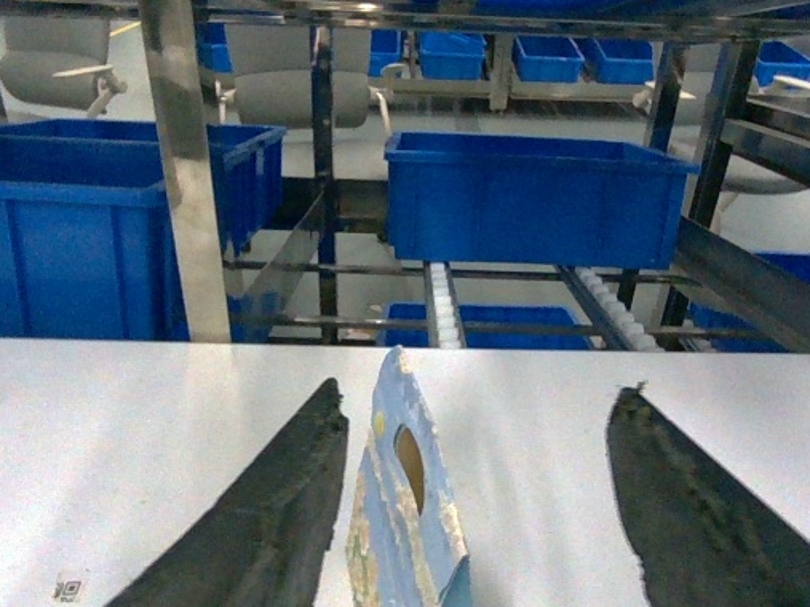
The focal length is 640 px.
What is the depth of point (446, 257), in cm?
98.7
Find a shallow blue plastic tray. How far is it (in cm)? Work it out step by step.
Pixel: (473, 198)
Edge pixels: (389, 195), (679, 205)
Span in pixels = sqrt((679 - 389)^2 + (205 - 195)^2) = 290 px
Physical span: about 43.7 cm
Distance = focal length * physical span / span in pixels = 640 * 43.7 / 290 = 96.4 cm
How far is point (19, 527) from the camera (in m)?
0.407
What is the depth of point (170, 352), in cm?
56.1
